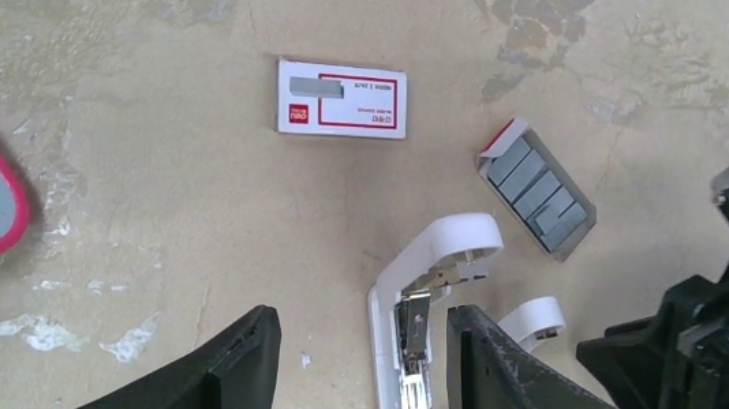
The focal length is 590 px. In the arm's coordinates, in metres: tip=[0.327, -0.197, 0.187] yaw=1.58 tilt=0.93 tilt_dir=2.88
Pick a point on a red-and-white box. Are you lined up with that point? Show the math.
Red-and-white box: at (346, 101)
Spot straight below the gripper: (275, 282)
Error right in the image ≈ 0.033 m
Error up in the image ≈ 0.095 m
Image right, in the arm's axes = (cos(yaw), sin(yaw)) = (cos(1.58), sin(1.58)) = (-0.009, 1.000)
Image up, in the arm's axes = (-sin(yaw), cos(yaw)) = (-1.000, -0.009)
Move = error right * image right + error up * image up = 0.033 * (-0.009, 1.000) + 0.095 * (-1.000, -0.009) = (-0.095, 0.032) m
Goal = tip + move = (0.327, -0.197) + (-0.095, 0.032) = (0.232, -0.165) m
Distance to move = sqrt((-0.095)^2 + 0.032^2) = 0.100 m
Lined up (within 0.02 m)? 0.100 >= 0.02, so no
